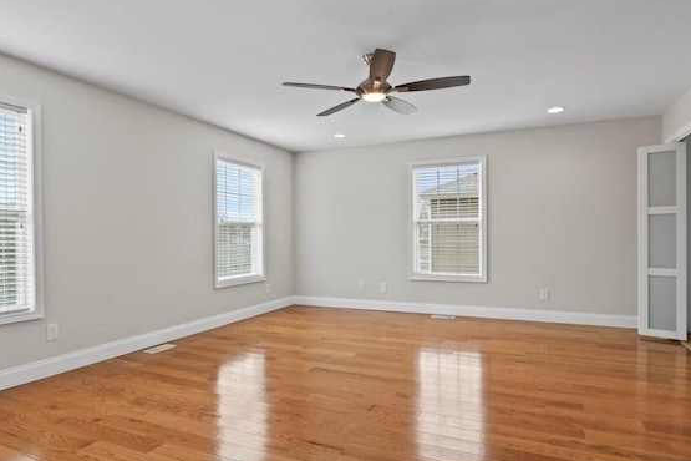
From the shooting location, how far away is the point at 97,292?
3.77 metres

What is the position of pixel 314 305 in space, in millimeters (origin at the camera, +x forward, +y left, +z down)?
(6758, 504, 1215)

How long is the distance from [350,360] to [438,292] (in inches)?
101

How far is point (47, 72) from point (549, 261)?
5.69 meters

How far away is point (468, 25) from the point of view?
2.85m

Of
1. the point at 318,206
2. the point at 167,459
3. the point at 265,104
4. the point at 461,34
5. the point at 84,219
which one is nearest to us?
the point at 167,459

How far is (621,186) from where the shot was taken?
5154mm

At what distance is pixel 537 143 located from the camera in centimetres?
553

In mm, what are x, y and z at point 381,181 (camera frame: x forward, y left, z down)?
(6390, -540, -737)

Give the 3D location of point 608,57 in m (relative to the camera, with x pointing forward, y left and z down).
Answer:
(3.39, -2.06, -1.35)

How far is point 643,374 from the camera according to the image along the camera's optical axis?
3405 mm

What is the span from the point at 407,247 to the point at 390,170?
1.18 meters

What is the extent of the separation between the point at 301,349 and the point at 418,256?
265cm

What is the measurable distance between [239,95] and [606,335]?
15.4ft

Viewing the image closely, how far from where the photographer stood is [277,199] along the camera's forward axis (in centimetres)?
656

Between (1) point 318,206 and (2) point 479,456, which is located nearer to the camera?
(2) point 479,456

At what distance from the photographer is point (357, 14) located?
8.77 ft

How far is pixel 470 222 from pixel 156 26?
4469 mm

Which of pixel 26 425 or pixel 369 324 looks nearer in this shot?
pixel 26 425

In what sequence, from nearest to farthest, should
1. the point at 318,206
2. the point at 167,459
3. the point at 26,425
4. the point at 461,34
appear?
the point at 167,459
the point at 26,425
the point at 461,34
the point at 318,206

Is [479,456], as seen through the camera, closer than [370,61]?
Yes

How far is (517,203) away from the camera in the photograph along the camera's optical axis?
18.4 ft

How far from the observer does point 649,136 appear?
16.7 feet
